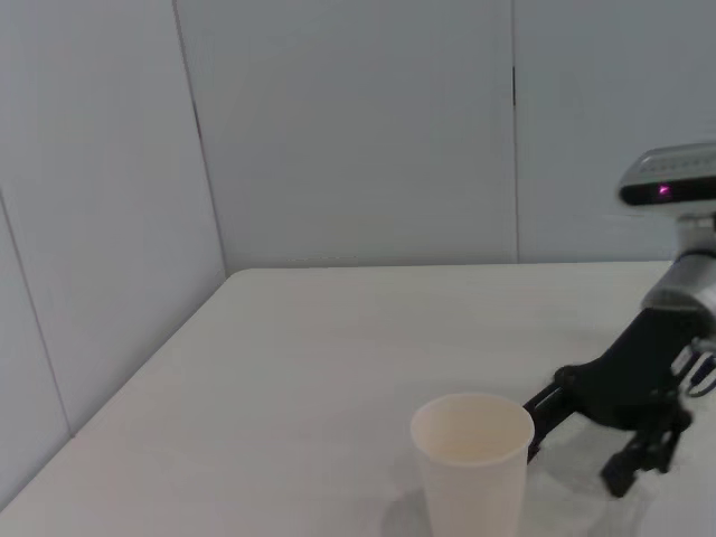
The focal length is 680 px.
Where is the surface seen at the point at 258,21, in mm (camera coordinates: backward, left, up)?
(-802, 107, 292)

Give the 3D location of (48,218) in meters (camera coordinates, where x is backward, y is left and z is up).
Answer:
(-0.568, 0.249, 0.043)

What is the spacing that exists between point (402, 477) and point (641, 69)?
534 mm

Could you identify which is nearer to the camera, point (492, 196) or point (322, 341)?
point (322, 341)

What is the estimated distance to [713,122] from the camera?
2.510 ft

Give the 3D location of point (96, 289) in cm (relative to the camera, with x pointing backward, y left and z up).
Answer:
(-63.2, 23.4, -1.7)

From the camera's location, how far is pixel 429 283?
0.835 meters

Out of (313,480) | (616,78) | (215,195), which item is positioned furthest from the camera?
(215,195)

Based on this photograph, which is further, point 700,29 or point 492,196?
point 492,196

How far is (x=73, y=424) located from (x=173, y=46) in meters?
0.452

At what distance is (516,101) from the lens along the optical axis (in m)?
0.789

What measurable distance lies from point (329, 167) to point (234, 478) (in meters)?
0.456

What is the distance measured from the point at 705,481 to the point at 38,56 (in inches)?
23.47

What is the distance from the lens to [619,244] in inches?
33.05

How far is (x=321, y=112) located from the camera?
0.831m

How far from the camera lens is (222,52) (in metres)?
0.822

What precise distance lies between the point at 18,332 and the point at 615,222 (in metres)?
0.657

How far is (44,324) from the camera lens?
557 millimetres

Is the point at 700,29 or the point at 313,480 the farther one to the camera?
the point at 700,29

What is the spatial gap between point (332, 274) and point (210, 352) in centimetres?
23.6

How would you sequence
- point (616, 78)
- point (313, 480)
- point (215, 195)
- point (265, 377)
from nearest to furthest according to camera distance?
point (313, 480), point (265, 377), point (616, 78), point (215, 195)

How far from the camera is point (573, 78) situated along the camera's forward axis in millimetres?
770

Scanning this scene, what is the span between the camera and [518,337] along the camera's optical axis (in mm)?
683
